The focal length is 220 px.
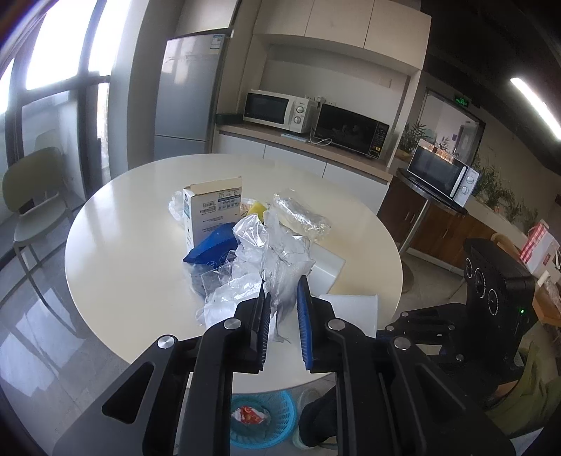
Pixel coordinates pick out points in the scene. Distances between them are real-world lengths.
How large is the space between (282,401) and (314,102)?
64.26 inches

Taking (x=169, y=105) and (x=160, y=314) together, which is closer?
(x=160, y=314)

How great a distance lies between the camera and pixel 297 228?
1.399 ft

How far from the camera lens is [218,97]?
118.3cm

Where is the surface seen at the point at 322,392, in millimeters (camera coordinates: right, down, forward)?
(170, 714, 755)

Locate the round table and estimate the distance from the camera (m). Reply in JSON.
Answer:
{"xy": [122, 253], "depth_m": 0.277}

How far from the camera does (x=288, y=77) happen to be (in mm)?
1449

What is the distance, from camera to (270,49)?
4.418 ft

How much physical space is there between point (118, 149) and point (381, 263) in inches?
78.35

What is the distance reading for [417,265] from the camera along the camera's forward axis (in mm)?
1742

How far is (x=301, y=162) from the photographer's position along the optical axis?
1249 mm

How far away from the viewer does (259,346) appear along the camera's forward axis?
6.9cm

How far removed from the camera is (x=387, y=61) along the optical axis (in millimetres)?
985

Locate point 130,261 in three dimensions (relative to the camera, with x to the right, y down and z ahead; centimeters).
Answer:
(-23.8, 4.5, 27.0)

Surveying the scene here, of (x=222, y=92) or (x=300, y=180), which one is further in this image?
(x=222, y=92)

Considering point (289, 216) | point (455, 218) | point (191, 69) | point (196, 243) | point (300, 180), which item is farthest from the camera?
point (455, 218)

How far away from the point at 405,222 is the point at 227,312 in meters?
1.95

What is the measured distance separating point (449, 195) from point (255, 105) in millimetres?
1394
